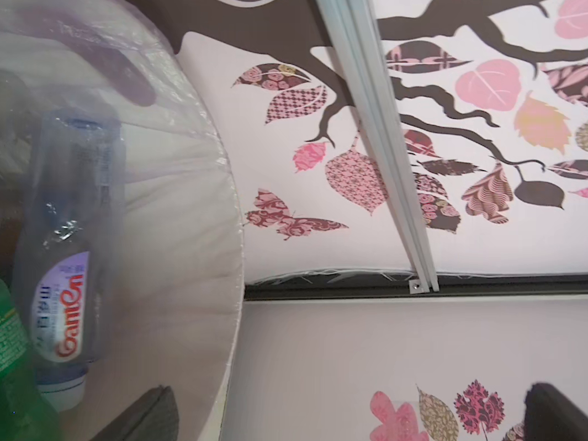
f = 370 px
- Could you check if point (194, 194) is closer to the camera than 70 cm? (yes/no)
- yes
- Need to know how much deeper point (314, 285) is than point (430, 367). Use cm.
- approx. 16.1 cm
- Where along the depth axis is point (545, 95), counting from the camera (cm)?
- approx. 30.0 cm
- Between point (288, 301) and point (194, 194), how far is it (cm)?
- approx. 61.9 cm
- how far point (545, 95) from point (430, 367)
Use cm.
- approx. 56.4 cm
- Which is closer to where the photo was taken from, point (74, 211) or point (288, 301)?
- point (74, 211)
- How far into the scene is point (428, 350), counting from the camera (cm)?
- approx. 73.0 cm
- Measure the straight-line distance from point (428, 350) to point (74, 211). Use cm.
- approx. 66.9 cm
